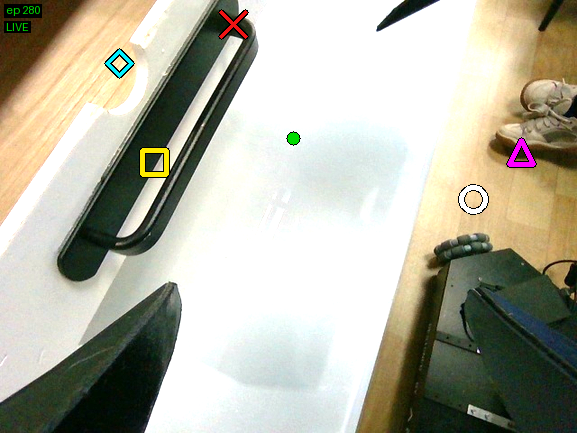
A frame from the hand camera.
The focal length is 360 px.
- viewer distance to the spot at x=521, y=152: 1232 mm
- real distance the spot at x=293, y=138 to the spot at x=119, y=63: 187 mm
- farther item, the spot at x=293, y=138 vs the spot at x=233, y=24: The spot at x=293, y=138
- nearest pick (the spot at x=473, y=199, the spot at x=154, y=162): The spot at x=154, y=162
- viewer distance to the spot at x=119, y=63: 278 mm
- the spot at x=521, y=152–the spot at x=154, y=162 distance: 1367 mm
